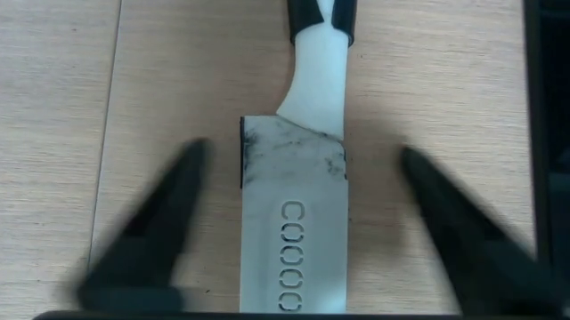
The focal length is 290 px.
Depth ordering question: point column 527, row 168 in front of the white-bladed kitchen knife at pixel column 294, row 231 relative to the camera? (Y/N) N
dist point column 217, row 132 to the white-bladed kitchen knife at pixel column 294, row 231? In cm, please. 6.3
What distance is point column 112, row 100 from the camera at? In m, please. 0.148
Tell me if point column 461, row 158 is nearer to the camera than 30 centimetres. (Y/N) Y
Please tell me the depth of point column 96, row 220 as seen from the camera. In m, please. 0.140
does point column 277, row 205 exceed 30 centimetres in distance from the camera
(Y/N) N
